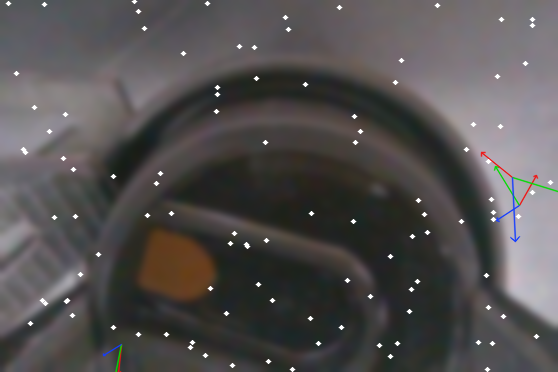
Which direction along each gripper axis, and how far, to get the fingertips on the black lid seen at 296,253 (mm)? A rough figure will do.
right by 2 mm, then up by 19 mm, then back by 9 mm
